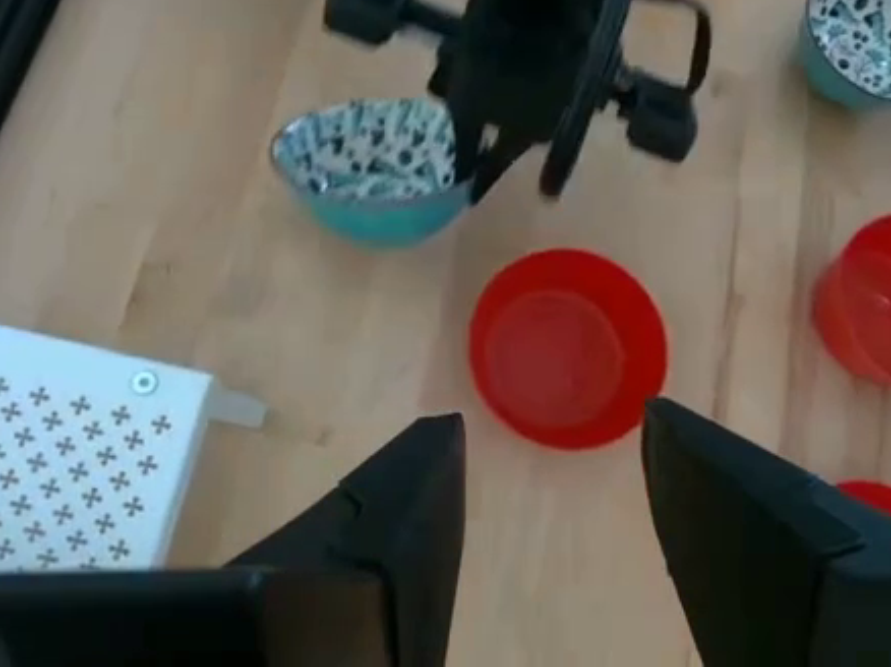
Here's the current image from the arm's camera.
The left/right gap between the gripper fingers and the red mini bowl seen at (566,330) measures four centimetres right.
Counting only the direction the gripper points, the red mini bowl seen at (566,330) is ahead of the jaw tips by thirty-one centimetres.
